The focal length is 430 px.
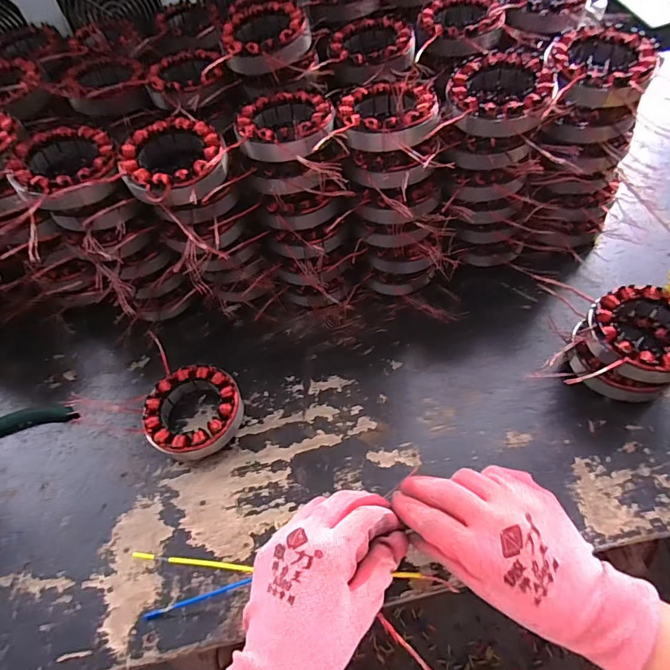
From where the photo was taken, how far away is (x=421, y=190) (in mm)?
390

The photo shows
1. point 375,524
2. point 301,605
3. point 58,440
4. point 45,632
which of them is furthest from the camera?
point 58,440

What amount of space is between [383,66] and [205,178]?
0.210m

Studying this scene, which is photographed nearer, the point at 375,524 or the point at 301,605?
the point at 301,605

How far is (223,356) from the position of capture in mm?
457

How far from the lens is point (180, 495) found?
37.5 cm

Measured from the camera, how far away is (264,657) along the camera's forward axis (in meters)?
0.242

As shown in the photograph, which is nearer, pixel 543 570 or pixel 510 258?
pixel 543 570

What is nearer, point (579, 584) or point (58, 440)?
point (579, 584)

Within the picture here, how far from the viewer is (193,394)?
1.401ft

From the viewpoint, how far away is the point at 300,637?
0.781 feet

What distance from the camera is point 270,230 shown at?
424mm

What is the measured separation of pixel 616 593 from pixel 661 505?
0.127m

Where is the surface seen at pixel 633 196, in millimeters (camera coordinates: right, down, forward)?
(363, -169, 526)

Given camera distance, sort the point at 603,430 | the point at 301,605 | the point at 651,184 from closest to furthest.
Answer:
the point at 301,605 → the point at 603,430 → the point at 651,184

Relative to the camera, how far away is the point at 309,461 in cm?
38.4

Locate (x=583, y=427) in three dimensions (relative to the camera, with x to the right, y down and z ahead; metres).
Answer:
(0.217, 0.081, 0.378)

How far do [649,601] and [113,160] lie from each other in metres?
0.482

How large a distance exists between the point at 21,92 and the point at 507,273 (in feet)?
1.724

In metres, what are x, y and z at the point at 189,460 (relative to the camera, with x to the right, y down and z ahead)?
(-0.133, 0.115, 0.395)

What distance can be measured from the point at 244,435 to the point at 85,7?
54.2 centimetres

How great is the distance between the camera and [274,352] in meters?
0.457

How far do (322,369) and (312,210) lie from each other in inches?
6.14
